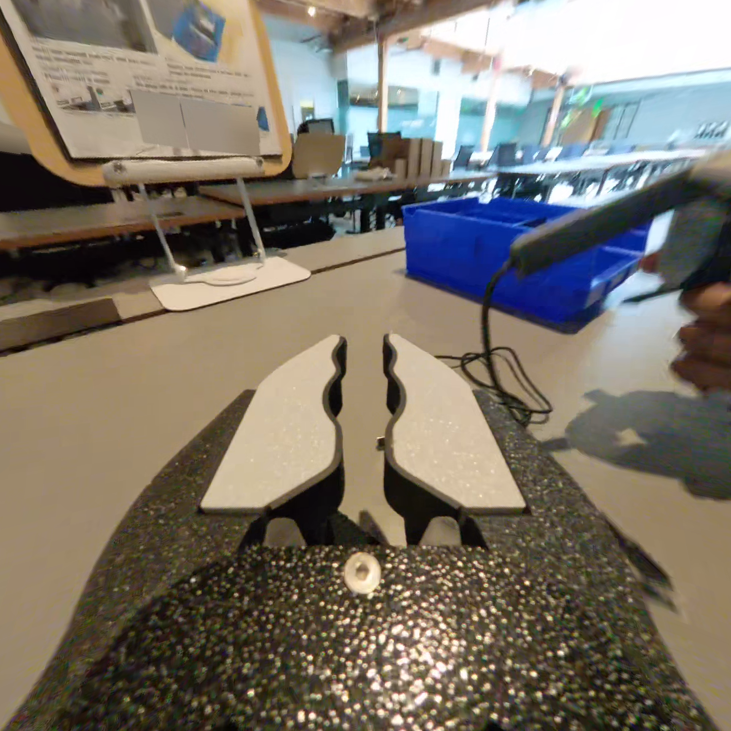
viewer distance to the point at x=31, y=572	16 cm.
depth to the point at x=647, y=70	465 cm.
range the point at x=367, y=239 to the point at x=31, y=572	73 cm.
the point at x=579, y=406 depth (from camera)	26 cm.
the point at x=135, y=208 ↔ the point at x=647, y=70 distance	725 cm.
